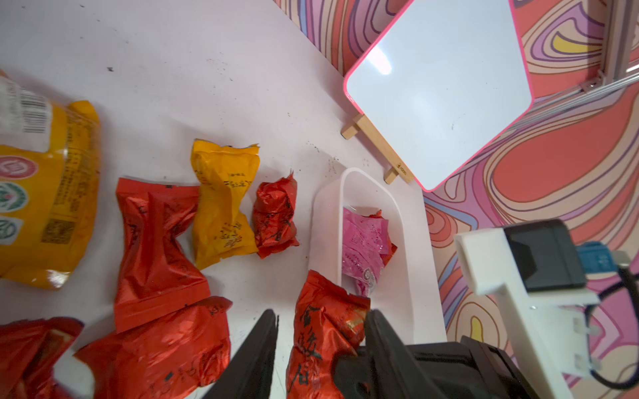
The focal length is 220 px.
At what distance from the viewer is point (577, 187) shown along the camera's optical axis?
0.51m

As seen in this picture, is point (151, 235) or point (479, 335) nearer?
point (151, 235)

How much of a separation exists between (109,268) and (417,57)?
46.6 cm

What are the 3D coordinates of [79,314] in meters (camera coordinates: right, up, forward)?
(-0.153, -0.070, 0.142)

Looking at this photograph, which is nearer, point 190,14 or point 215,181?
point 215,181

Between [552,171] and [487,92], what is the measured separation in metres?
0.30

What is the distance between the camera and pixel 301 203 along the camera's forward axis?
1.013 feet

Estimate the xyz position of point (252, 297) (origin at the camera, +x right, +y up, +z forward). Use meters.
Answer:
(-0.069, -0.095, 0.225)

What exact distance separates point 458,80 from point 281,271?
0.44 meters

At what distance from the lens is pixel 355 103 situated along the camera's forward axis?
15.58 inches

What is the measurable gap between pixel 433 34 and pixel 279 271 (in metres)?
0.41

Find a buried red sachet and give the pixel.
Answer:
(388,248)

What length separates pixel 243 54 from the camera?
308mm

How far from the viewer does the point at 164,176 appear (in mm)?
197

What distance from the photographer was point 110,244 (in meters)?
0.16

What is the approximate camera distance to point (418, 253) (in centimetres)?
54.5

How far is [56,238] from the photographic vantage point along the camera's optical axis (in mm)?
123
